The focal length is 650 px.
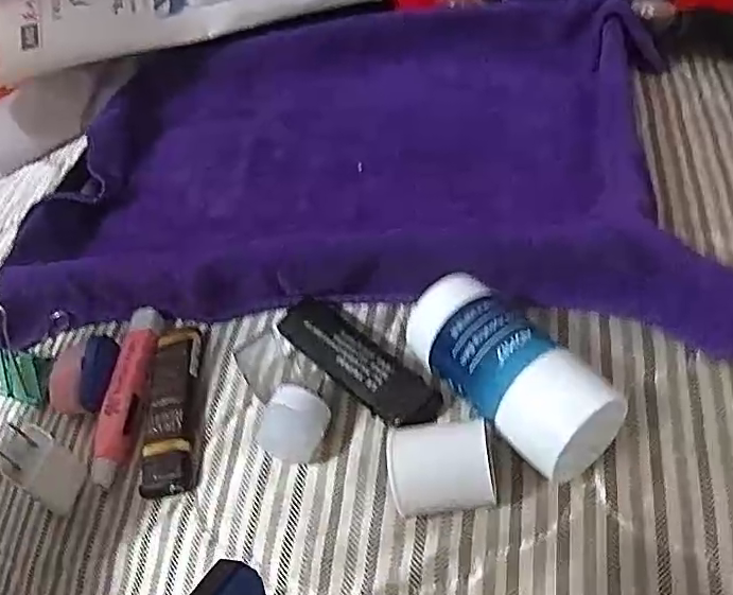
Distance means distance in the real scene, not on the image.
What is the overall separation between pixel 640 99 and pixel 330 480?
258 millimetres

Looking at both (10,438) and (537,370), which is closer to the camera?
(537,370)

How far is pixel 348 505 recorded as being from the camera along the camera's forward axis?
0.22 metres

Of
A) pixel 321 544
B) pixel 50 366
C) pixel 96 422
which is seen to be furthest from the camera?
pixel 50 366

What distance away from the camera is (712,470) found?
0.18 m

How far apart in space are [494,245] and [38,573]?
23.4 centimetres

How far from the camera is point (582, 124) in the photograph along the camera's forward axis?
12.30 inches

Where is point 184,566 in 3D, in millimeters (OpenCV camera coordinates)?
(-72, 95, 221)

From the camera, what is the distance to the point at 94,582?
229mm

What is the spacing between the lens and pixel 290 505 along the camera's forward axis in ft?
0.74

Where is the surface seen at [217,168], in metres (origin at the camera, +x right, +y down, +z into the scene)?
(-0.091, -0.077, 0.378)

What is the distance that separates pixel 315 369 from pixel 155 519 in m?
0.09

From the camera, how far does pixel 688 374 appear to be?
0.21 meters

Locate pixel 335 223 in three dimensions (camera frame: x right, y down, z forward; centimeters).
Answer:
(-1.5, -3.5, 31.1)

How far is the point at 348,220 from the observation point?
0.31m

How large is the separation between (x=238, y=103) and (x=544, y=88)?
20.2 cm

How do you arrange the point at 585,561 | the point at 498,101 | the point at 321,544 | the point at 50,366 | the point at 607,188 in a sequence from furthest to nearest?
the point at 498,101
the point at 50,366
the point at 607,188
the point at 321,544
the point at 585,561

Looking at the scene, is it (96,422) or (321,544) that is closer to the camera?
(321,544)

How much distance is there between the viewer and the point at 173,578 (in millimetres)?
219

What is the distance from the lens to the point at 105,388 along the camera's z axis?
0.918 feet

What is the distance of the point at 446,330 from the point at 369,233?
0.187 feet

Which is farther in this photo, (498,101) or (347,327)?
(498,101)
